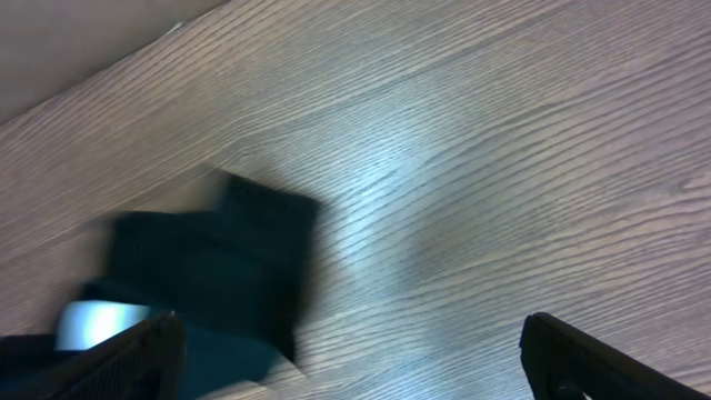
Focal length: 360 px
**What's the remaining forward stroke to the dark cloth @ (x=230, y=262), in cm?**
About 26.6 cm

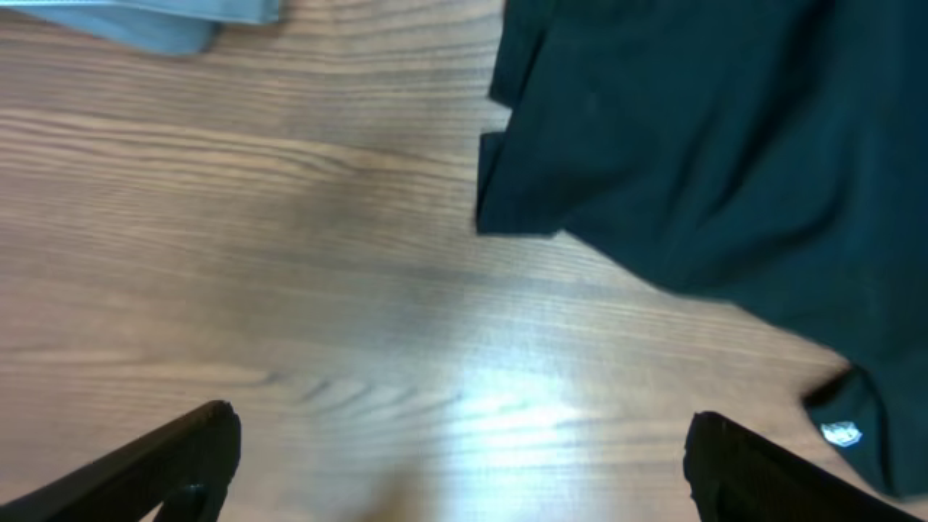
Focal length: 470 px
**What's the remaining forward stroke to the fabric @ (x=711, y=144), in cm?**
About 21.7 cm

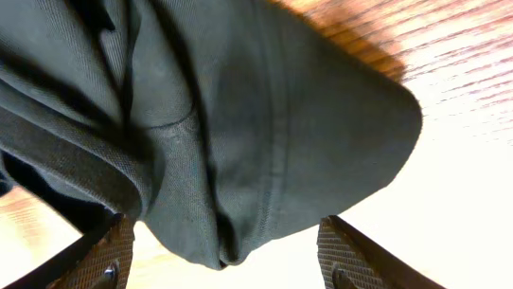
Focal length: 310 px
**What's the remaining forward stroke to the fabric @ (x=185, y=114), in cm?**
About 5.6 cm

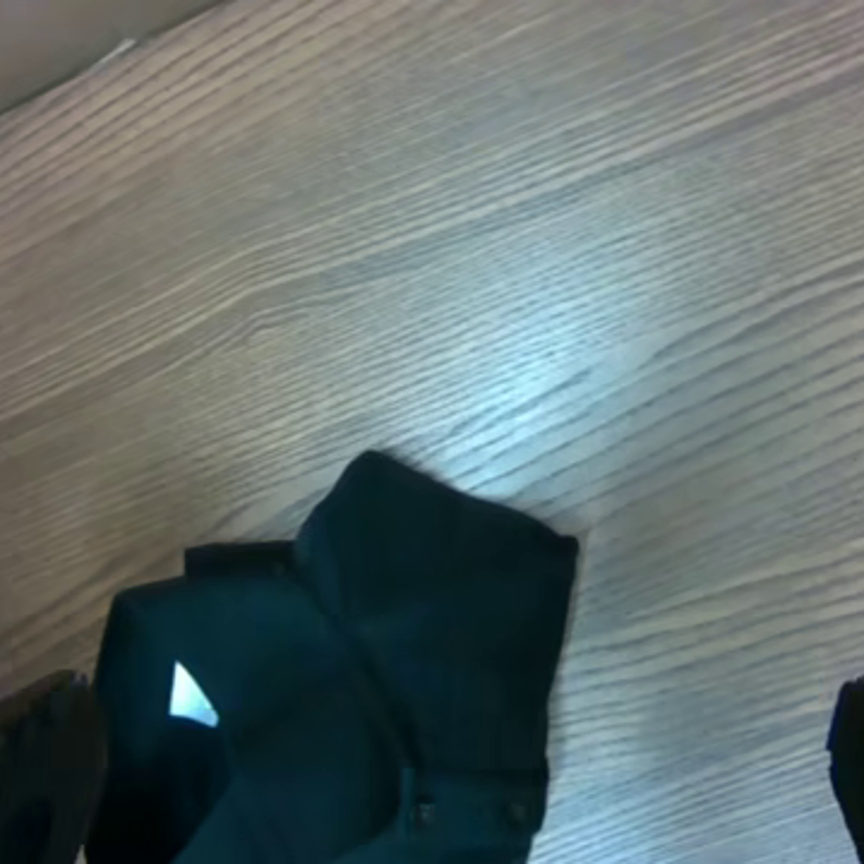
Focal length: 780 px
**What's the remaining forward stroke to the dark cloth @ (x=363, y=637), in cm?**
About 19.8 cm

